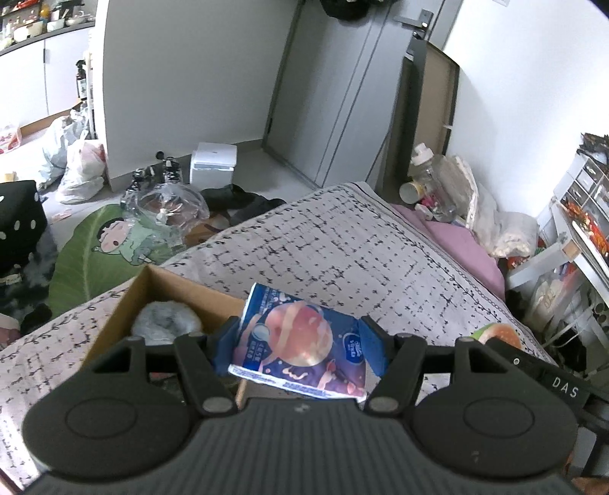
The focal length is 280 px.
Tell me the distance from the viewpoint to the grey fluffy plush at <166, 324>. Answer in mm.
280 mm
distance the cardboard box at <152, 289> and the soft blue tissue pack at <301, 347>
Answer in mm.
253 mm
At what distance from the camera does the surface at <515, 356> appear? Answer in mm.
153 mm
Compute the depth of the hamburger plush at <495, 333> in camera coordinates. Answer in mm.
187 mm
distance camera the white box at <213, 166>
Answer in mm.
1166 mm
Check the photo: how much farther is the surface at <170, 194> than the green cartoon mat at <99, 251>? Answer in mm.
188 mm
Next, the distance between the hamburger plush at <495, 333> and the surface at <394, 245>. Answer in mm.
370 mm
